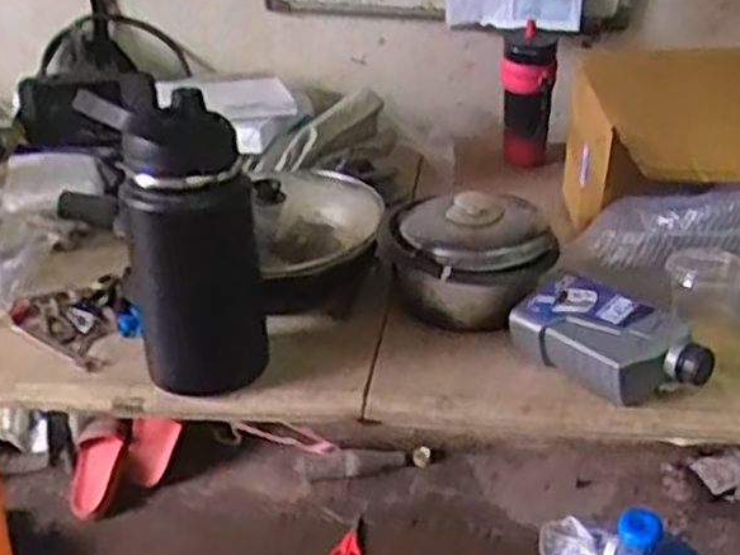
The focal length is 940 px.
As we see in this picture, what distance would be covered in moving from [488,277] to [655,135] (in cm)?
33.6

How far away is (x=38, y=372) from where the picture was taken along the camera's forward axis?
1.113 m

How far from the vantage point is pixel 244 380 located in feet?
3.535

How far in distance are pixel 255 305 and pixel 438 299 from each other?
0.725ft

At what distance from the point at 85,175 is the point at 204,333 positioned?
600 mm

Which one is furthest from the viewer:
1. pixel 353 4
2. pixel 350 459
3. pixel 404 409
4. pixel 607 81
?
pixel 350 459

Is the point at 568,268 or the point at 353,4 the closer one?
the point at 568,268

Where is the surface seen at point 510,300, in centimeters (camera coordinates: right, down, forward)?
(16.7, 2.7, 110.2)

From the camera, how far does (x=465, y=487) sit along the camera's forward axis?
2.064m

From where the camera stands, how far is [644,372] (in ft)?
3.228

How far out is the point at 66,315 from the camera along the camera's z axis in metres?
1.226

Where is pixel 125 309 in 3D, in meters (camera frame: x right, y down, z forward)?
(-0.305, 0.039, 1.244)

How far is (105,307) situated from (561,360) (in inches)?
22.92

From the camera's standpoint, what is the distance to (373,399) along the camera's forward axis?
1.032m

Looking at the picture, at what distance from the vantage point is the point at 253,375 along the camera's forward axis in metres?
1.089

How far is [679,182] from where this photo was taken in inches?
42.90

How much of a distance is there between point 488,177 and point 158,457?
99.6cm

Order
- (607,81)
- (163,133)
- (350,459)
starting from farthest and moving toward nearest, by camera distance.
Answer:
(350,459) → (607,81) → (163,133)

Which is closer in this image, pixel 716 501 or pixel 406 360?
pixel 406 360

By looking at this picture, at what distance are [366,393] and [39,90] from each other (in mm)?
965

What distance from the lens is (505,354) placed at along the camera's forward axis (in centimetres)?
111.3

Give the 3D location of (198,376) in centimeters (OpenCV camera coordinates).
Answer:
(-18.2, 10.7, 105.6)

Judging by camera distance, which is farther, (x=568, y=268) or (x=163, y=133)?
(x=568, y=268)
